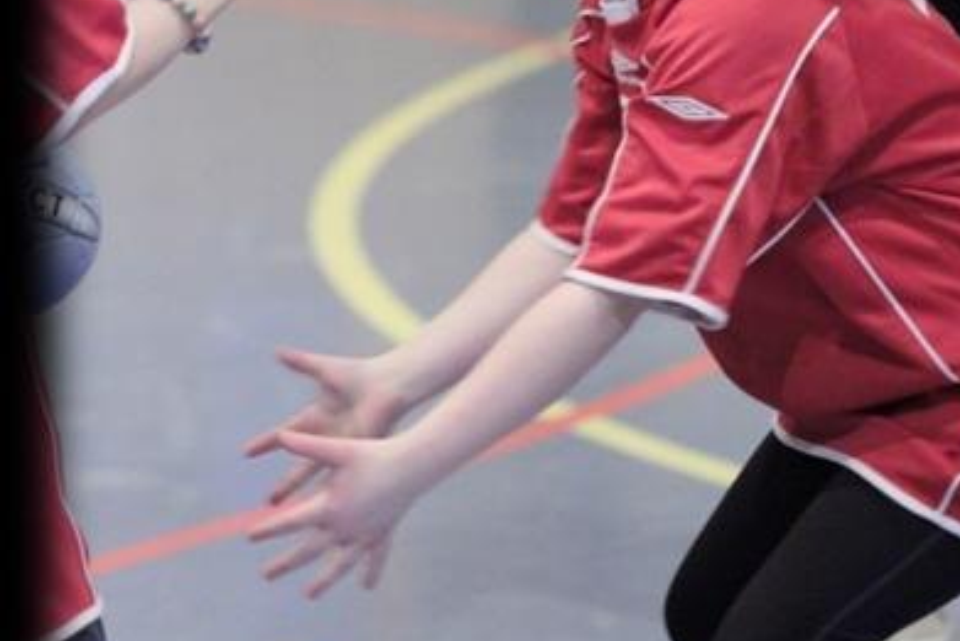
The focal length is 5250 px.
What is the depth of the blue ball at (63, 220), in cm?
409.0
